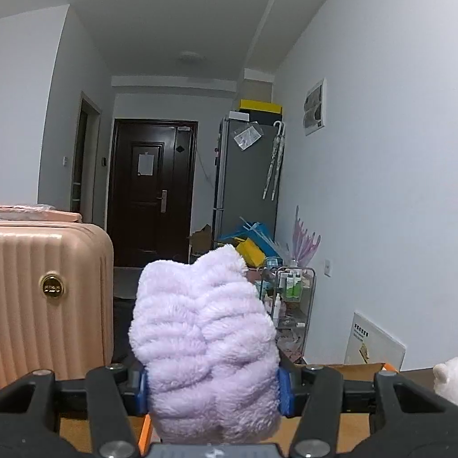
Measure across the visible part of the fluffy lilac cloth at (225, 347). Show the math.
True span ≈ 5.0 cm
Endpoints: (144, 365), (275, 336)
Span in pixels = sqrt((275 - 144)^2 + (365 - 336)^2) = 134 px
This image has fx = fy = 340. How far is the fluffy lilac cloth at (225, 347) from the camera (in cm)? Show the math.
Distance from the camera = focal length * true span / span in pixels = 340 * 5.0 / 134 = 12.7 cm
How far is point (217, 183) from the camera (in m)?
2.897
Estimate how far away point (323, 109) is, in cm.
189.3
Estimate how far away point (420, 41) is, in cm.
87.0
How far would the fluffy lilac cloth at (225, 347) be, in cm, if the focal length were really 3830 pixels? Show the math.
Distance from the camera = focal length * true span / span in pixels = 3830 * 5.0 / 134 = 142.9 cm
